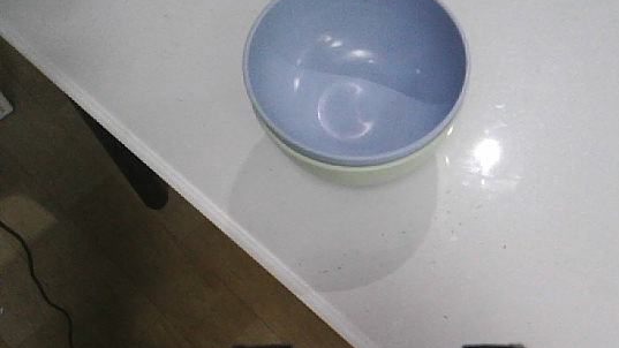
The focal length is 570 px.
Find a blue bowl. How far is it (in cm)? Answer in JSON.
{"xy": [357, 61], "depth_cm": 39.9}
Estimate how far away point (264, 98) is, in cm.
35.0
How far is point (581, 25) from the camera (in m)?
0.439
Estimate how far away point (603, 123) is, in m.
0.402
